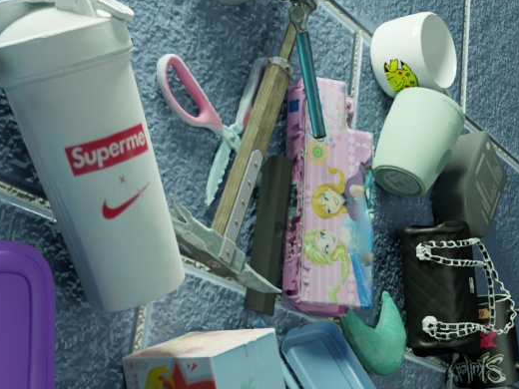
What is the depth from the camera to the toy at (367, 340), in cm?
95.5
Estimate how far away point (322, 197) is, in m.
0.85
